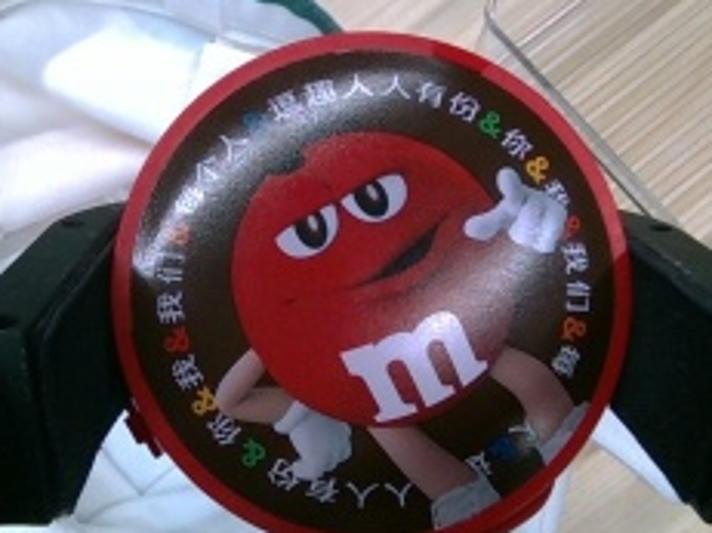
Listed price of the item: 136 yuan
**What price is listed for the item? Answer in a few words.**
136 yuan

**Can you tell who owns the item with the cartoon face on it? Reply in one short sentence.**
No, I can't tell who owns it from the photo.

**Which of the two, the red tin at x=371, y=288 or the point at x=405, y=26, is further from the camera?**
the point at x=405, y=26

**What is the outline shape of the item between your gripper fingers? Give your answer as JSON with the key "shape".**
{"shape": "round"}

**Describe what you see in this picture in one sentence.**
A round, red-rimmed item printed with a red M&M's character and a ring of Chinese characters is between my two black gripper fingers, with white material and a light wood-look surface behind it.

